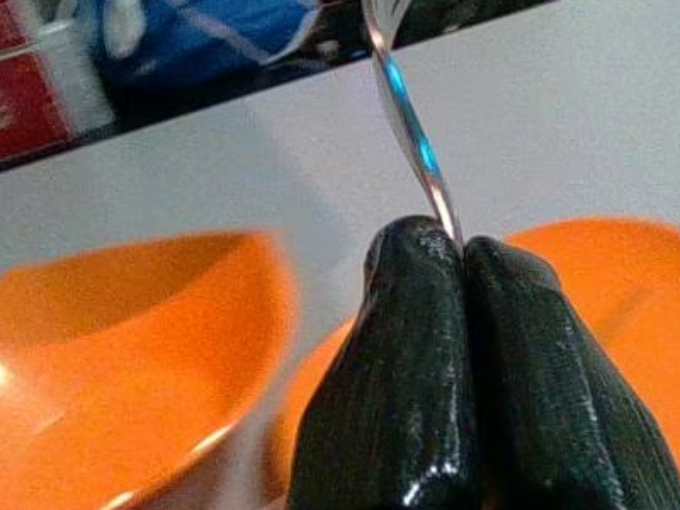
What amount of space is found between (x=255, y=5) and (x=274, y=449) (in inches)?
25.88

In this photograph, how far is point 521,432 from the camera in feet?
0.201

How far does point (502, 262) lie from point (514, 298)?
10 millimetres

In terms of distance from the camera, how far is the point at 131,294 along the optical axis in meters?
0.376

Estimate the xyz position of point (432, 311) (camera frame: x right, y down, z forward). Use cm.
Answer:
(1.0, 0.6, 7.2)

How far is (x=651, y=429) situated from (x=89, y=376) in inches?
13.27

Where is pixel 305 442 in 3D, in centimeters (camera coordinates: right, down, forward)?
(-0.3, 1.7, 6.6)

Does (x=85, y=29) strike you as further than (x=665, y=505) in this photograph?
Yes

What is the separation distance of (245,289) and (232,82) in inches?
21.59

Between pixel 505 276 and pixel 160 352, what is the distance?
30.9cm

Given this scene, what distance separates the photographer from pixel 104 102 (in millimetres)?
788

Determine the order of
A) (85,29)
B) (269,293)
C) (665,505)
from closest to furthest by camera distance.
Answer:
(665,505), (269,293), (85,29)

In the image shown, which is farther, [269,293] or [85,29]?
[85,29]

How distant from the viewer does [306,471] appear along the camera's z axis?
0.064 metres

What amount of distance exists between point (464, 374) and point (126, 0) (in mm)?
796

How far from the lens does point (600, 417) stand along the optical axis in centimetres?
6.2

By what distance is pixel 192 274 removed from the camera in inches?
14.72

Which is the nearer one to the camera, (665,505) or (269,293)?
(665,505)

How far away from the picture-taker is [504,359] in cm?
6.8

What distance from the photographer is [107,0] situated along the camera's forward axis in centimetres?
76.4

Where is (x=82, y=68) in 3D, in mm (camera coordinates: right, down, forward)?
(-277, -201, 756)

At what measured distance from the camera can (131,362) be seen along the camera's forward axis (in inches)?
14.33

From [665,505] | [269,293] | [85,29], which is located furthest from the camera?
[85,29]
